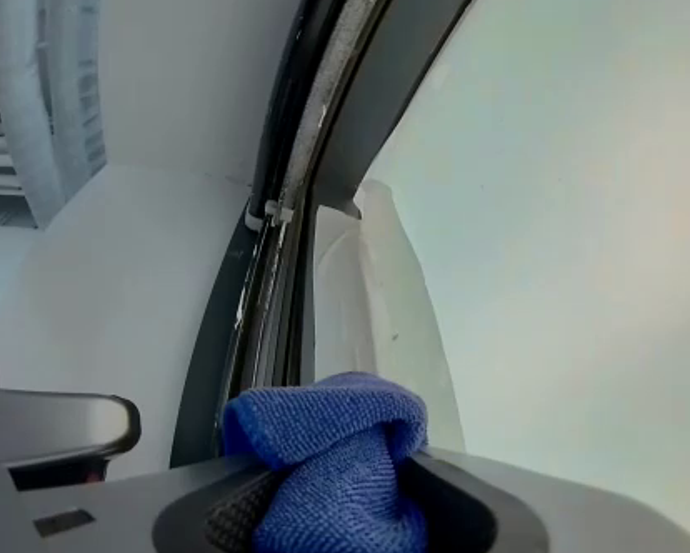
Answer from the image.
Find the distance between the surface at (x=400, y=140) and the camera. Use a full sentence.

The estimated depth of the surface at (x=400, y=140) from the camera is 20.5 centimeters.

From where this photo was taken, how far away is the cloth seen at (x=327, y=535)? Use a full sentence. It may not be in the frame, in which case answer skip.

Measured from the camera, the cloth seen at (x=327, y=535) is 5.2 centimeters away.

